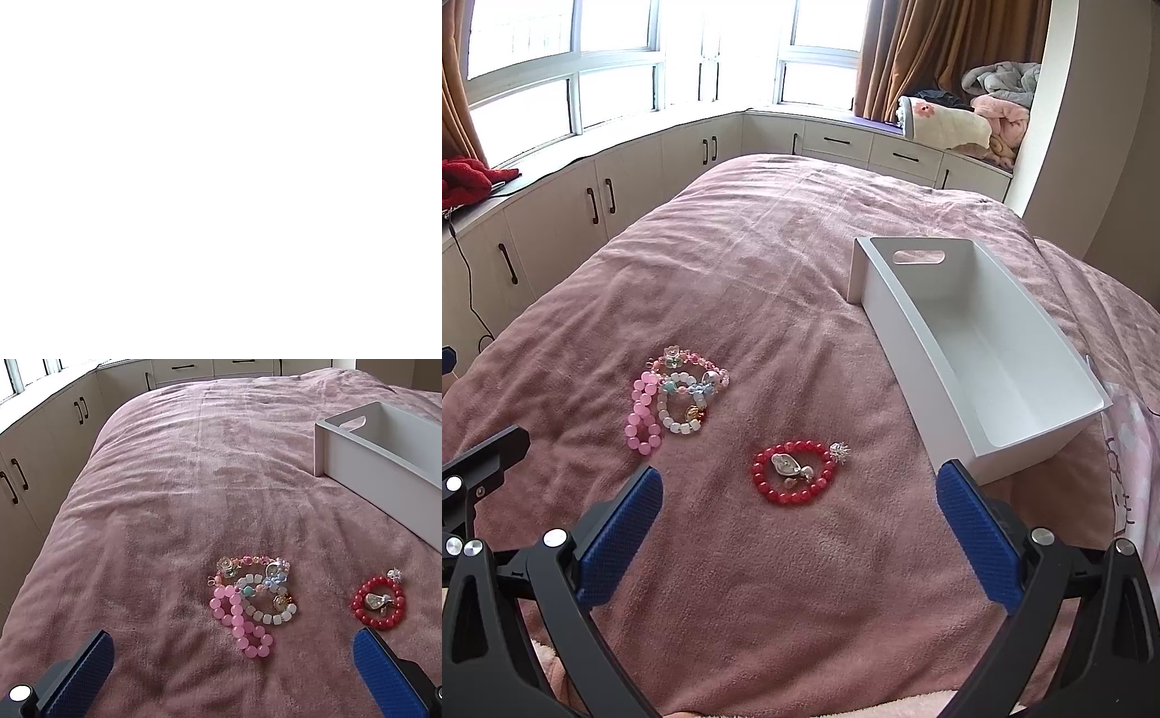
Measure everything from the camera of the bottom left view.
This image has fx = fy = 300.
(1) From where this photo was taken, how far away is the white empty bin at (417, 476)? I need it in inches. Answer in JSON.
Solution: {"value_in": 11.3}
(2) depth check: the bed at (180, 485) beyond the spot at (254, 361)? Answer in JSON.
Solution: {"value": false}
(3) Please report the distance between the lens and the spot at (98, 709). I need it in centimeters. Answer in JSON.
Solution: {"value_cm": 22.6}
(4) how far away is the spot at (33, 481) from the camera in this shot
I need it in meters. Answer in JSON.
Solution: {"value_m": 0.937}
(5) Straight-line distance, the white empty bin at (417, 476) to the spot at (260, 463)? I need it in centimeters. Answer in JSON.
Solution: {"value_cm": 26.1}
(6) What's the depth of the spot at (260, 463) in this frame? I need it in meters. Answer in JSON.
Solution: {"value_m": 0.485}
